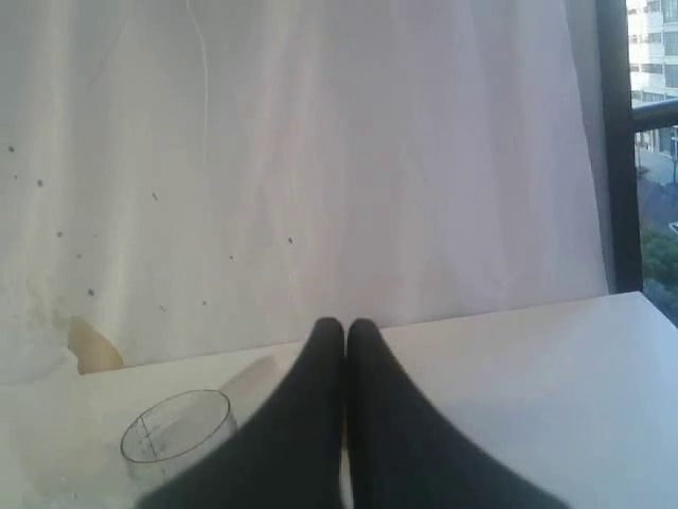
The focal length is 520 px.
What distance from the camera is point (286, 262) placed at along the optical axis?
0.788m

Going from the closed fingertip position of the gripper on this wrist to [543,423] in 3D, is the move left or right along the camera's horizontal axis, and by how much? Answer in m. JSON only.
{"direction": "right", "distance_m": 0.207}

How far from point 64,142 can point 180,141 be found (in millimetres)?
177

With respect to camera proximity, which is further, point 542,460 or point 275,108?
point 275,108

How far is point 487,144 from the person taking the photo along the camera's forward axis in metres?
0.706

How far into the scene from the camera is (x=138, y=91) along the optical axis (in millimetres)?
740

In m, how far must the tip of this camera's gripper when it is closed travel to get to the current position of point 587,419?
0.500

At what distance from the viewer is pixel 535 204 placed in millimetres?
723

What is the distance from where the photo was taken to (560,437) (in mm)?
511

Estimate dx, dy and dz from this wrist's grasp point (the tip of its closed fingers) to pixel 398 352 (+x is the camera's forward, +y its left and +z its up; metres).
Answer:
(0.609, -0.084, -0.135)

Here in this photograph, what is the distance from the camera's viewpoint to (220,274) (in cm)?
80.6

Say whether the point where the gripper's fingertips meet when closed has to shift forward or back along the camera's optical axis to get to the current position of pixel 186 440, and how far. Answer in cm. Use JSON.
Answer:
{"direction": "forward", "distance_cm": 29.7}

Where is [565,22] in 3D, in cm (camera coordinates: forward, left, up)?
(65.4, -28.2, 25.9)

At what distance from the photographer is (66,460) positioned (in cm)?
64.8

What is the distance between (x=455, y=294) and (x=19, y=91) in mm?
695

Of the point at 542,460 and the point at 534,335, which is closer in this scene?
the point at 542,460

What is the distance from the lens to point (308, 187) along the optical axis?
2.462 ft

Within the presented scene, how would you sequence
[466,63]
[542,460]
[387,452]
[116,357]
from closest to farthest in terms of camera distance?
1. [387,452]
2. [542,460]
3. [466,63]
4. [116,357]

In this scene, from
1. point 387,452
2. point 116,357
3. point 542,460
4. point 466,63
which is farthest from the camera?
point 116,357

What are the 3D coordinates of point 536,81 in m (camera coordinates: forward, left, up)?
(0.677, -0.256, 0.193)

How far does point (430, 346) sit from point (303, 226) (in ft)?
0.815

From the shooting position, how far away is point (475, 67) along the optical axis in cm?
68.0

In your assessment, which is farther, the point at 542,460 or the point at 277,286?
the point at 277,286

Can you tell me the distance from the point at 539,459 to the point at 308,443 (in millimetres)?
497

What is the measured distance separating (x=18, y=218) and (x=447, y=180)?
654mm

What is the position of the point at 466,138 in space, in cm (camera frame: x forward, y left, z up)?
(70.7, -17.4, 12.5)

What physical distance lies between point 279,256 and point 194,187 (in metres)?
0.160
